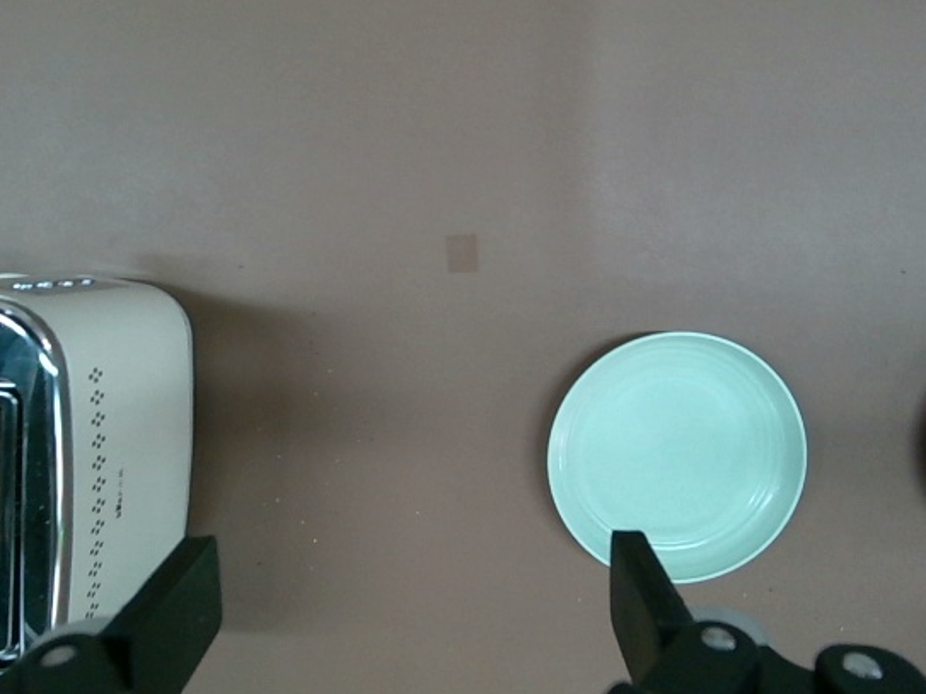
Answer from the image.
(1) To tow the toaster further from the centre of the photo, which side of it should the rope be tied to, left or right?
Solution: left
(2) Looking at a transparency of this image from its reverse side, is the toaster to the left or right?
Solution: right
